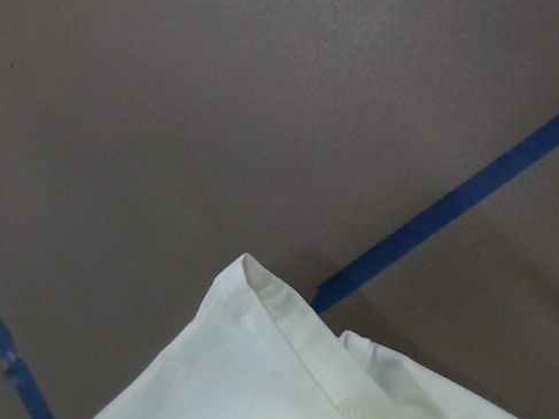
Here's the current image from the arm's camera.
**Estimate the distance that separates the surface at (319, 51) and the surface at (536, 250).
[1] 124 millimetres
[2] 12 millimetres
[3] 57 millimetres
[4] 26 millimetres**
1

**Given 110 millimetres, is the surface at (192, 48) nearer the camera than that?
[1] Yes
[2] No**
2

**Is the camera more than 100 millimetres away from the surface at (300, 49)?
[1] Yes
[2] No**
1

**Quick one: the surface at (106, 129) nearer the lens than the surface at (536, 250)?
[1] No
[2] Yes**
1

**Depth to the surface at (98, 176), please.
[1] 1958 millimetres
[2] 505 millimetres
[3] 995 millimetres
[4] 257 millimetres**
4

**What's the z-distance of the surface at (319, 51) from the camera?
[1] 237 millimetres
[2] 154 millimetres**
1

